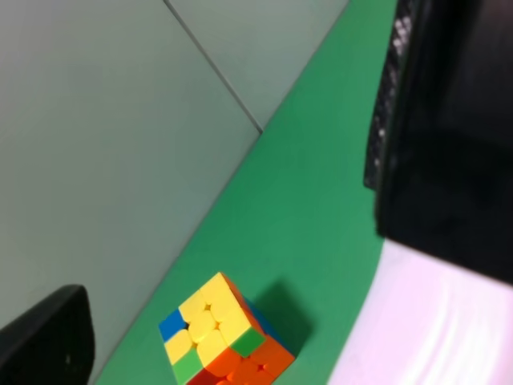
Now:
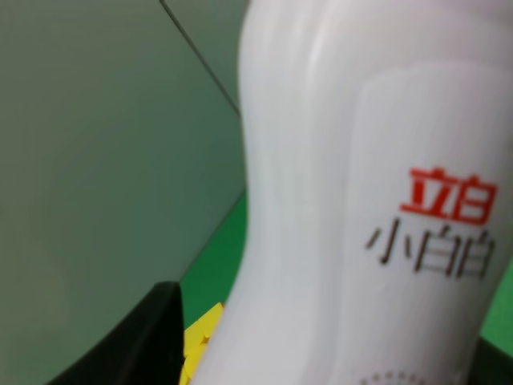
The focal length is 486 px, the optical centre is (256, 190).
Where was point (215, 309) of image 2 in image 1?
[215, 278]
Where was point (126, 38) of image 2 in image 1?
[118, 19]
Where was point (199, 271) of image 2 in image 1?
[197, 244]
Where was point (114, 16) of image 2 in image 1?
out of view
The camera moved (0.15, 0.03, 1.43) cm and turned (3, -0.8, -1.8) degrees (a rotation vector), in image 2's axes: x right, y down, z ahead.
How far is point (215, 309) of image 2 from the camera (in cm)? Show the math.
Match in image 1: (215, 278)
Lens distortion: small
Without the rotation = (215, 278) rotated by (-3, 0.8, 1.8) degrees = (218, 303)
Shift in y = 303 - 309 = -6 px, too small to triangulate
Depth ≈ 31.2 cm
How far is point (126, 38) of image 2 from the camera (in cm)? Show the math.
Match in image 1: (118, 19)
Lens distortion: small
Without the rotation = (118, 19) rotated by (-3, 0.8, 1.8) degrees = (132, 44)
Shift in x = 132 - 126 = 6 px, too small to triangulate
Depth ≈ 36.0 cm
